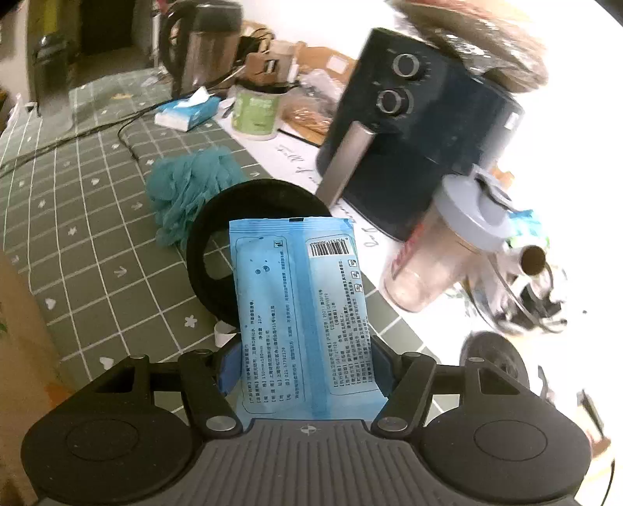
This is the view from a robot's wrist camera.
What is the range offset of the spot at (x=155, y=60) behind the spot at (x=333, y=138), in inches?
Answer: 43.7 inches
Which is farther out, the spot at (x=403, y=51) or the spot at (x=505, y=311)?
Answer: The spot at (x=505, y=311)
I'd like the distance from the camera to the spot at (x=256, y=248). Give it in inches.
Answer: 5.8 inches
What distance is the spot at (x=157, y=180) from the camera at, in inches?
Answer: 11.1 inches
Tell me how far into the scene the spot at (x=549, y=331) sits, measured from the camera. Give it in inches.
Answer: 11.5 inches
